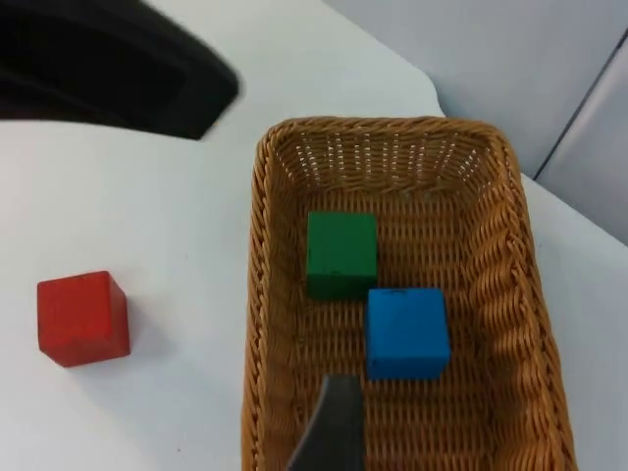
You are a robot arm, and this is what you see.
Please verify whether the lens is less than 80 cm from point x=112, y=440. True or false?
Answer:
True
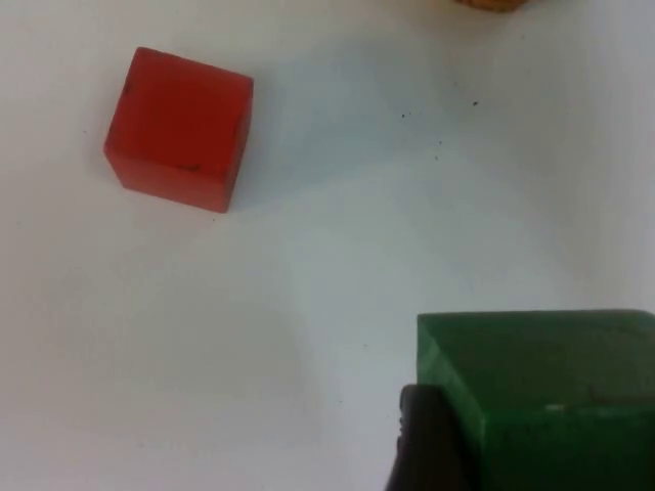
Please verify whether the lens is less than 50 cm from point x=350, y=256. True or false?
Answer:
True
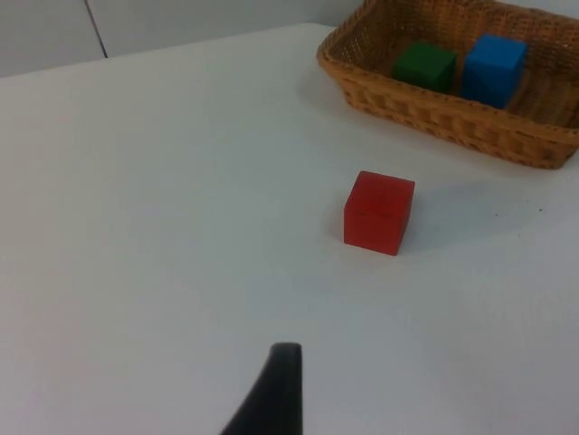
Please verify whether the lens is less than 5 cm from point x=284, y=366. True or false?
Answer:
False
